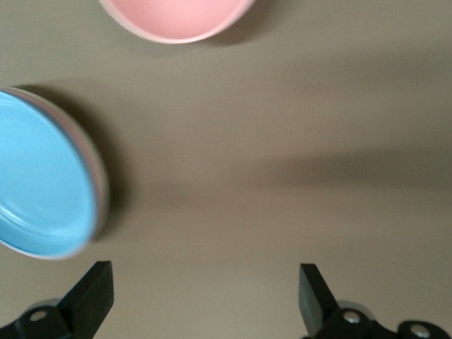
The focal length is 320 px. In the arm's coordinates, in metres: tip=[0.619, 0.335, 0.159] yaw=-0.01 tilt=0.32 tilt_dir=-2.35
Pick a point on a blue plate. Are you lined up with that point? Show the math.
Blue plate: pixel (29, 191)
Going straight down, the gripper lands at: (253, 162)
Gap right in the picture ≈ -0.252 m
Gap up in the picture ≈ -0.046 m
Picture right, in the arm's axes = (cos(yaw), sin(yaw)) = (cos(-0.01), sin(-0.01)) = (1.000, -0.010)
Picture up, in the arm's axes = (-sin(yaw), cos(yaw)) = (0.010, 1.000)
Move = gap right × picture right + gap up × picture up = -0.252 × (1.000, -0.010) + (-0.046) × (0.010, 1.000) = (-0.252, -0.043) m
Goal = tip + move = (0.619, 0.335) + (-0.252, -0.043) = (0.367, 0.292) m
Length of the move = √((-0.252)² + (-0.043)²) = 0.256 m
Lined up (within 0.02 m)? 0.256 ≥ 0.02, so no
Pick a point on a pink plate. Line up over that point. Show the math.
Pink plate: pixel (171, 0)
Going straight down, the gripper lands at: (253, 162)
Gap right in the picture ≈ -0.068 m
Gap up in the picture ≈ 0.145 m
Picture right, in the arm's axes = (cos(yaw), sin(yaw)) = (cos(-0.01), sin(-0.01)) = (1.000, -0.010)
Picture up, in the arm's axes = (-sin(yaw), cos(yaw)) = (0.010, 1.000)
Move = gap right × picture right + gap up × picture up = -0.068 × (1.000, -0.010) + 0.145 × (0.010, 1.000) = (-0.067, 0.146) m
Goal = tip + move = (0.619, 0.335) + (-0.067, 0.146) = (0.552, 0.481) m
Length of the move = √((-0.067)² + 0.146²) = 0.161 m
Lined up already (within 0.02 m)? 0.161 ≥ 0.02, so no
